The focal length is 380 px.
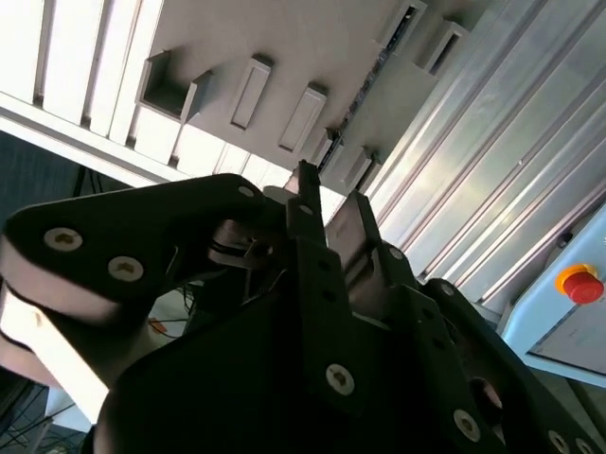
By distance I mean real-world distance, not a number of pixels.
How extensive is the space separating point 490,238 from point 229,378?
0.368 meters

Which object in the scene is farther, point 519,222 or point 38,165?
point 38,165

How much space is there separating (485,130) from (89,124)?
34.2 cm

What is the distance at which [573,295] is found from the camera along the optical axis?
34.0 cm

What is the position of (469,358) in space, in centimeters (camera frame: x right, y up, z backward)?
(4.8, -3.9, -10.7)

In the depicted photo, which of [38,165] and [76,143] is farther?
[38,165]

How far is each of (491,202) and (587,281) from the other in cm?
10.8

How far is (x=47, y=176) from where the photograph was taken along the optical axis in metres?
1.255

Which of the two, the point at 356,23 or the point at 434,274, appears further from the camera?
the point at 434,274

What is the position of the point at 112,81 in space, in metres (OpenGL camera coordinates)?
(-0.155, 0.116, -0.304)

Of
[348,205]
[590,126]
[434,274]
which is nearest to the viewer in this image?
[348,205]

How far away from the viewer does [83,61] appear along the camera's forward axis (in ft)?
0.967

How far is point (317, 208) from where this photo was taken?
5.00 inches

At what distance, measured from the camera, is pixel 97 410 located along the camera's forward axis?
0.064 meters

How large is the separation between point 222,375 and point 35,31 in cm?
33.8

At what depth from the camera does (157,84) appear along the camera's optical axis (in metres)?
0.283

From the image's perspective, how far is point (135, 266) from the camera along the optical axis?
73 mm

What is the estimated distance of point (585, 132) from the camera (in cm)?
31.5

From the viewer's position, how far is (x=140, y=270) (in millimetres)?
73

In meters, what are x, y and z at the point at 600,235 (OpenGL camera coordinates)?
(0.264, -0.010, -0.327)

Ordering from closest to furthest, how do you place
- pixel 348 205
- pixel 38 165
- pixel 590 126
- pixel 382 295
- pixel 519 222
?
pixel 382 295, pixel 348 205, pixel 590 126, pixel 519 222, pixel 38 165

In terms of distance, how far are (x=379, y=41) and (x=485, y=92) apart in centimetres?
9.9

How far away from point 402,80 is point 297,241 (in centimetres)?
23.8
